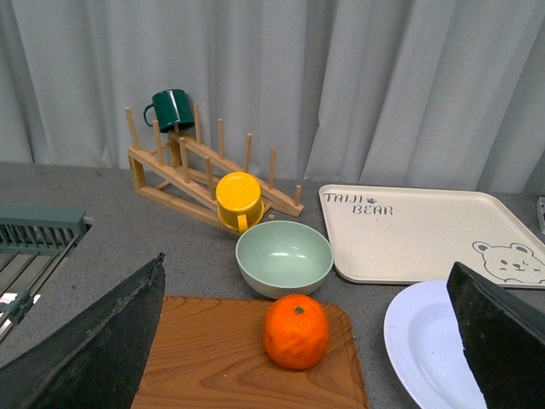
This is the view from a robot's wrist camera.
The extra depth of pixel <289, 208> over pixel <281, 376> is 10.6 in.
The extra depth of pixel <19, 115> over pixel <513, 55> is 4.1 in.
The extra depth of pixel <109, 78> over pixel <257, 221> is 4.4 in.
The real-world distance between pixel <289, 208> and pixel <109, 78> is approximately 17.2 in.
Along the camera's viewing axis, pixel <288, 218> is 25.1 in out.
